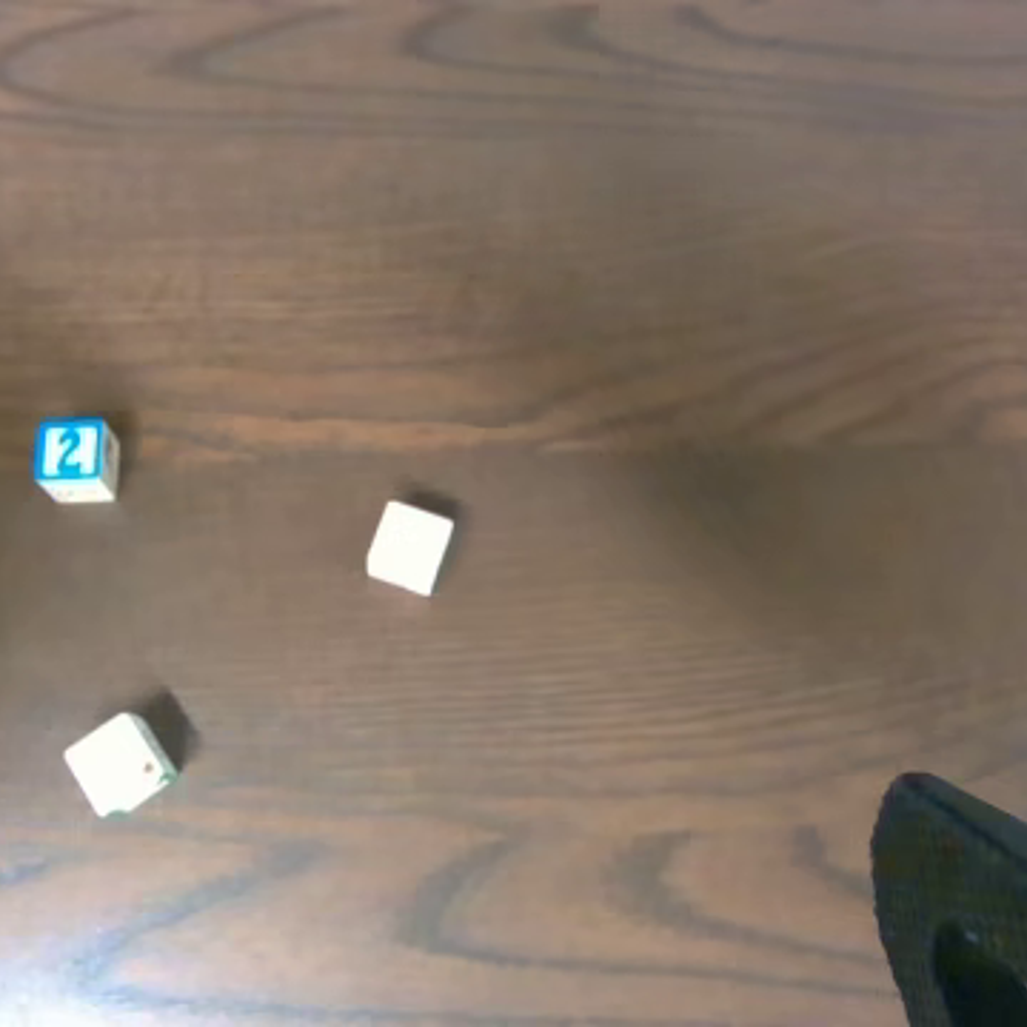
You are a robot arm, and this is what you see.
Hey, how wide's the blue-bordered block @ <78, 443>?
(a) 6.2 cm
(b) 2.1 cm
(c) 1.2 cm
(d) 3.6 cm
d

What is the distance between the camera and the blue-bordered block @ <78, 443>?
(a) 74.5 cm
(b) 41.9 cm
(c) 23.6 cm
b

